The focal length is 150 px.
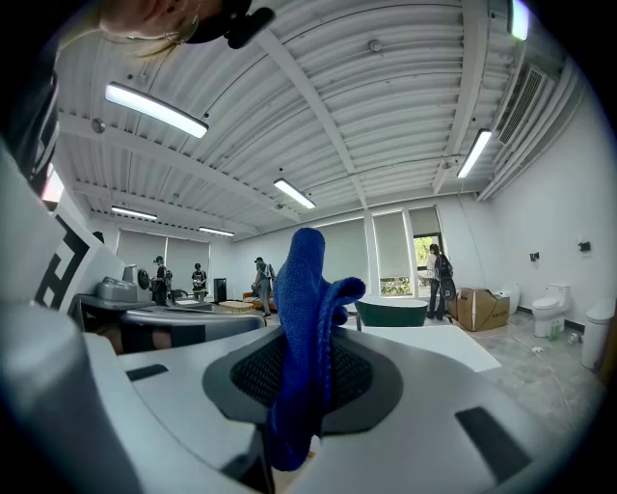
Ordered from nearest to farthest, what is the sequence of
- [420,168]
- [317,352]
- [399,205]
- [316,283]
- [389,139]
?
1. [317,352]
2. [316,283]
3. [389,139]
4. [420,168]
5. [399,205]

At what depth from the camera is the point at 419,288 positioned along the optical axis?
2.982 meters

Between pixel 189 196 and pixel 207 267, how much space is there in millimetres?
3143

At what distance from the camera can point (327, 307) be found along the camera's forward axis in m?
0.088

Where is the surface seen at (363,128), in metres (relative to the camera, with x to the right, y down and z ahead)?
(0.790, -1.702, 1.520)

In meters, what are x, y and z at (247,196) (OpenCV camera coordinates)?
(-1.160, -1.197, 2.719)

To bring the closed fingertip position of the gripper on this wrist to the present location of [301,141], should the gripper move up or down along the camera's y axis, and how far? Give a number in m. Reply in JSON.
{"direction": "up", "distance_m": 1.667}

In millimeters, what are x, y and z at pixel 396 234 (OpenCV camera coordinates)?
(2343, -532, 3363)

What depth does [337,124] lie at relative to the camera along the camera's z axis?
1.490m

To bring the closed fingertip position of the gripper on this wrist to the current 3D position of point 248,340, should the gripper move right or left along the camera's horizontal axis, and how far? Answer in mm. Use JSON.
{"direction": "left", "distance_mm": 26}

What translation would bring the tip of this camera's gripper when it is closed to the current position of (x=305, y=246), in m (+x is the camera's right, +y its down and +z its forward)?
(0.007, -0.060, 0.001)

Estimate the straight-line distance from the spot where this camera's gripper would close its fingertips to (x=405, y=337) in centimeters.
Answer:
129.8

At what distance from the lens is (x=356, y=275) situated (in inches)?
148.68

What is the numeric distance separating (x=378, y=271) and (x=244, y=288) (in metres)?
4.546

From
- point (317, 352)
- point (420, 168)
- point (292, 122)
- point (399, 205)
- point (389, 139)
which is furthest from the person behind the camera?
point (399, 205)

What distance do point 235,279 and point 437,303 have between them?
20.563 feet

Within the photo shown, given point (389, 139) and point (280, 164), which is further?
point (280, 164)

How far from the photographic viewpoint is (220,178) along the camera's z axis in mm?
2157

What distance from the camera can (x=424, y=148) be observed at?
1661 mm

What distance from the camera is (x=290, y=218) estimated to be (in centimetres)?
408.6

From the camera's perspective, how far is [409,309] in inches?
72.19

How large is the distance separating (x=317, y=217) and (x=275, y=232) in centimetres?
154.9

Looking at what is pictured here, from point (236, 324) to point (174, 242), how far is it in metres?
5.977

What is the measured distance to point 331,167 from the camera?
2.328 metres

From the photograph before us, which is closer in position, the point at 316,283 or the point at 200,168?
the point at 316,283

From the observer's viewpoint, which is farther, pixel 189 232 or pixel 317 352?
pixel 189 232

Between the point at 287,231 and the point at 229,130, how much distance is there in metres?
3.312
